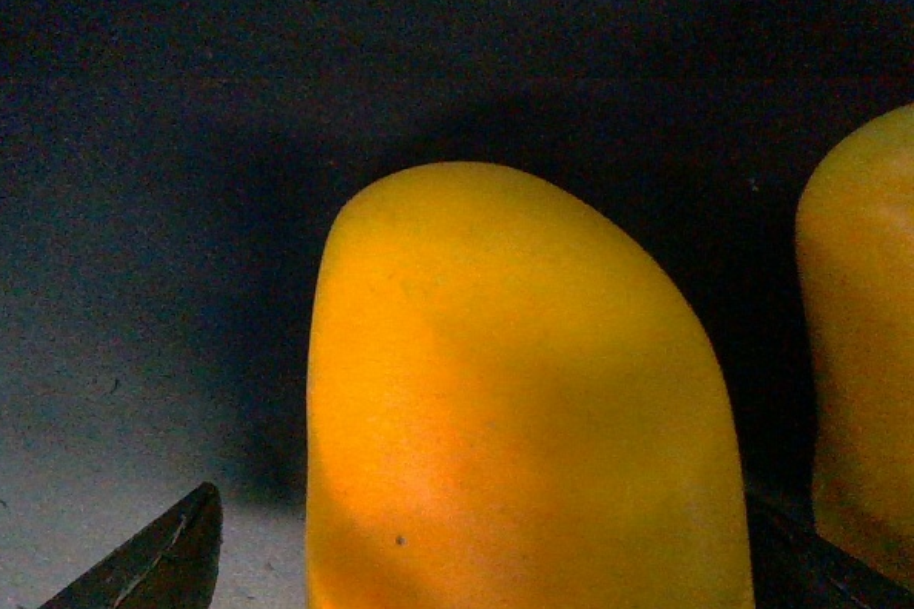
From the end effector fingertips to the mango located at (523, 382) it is 38 mm.
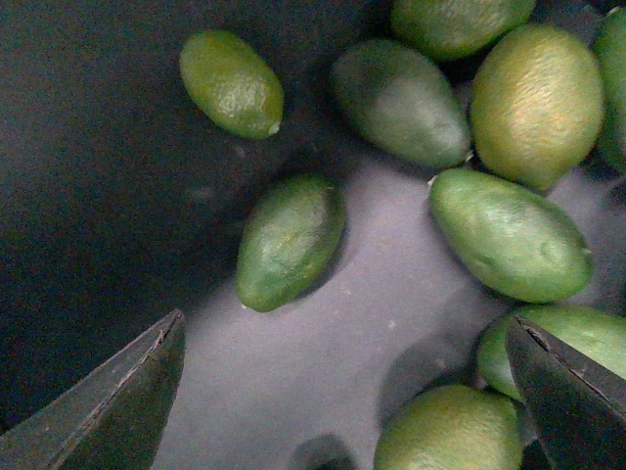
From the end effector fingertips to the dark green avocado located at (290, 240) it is 128 mm.
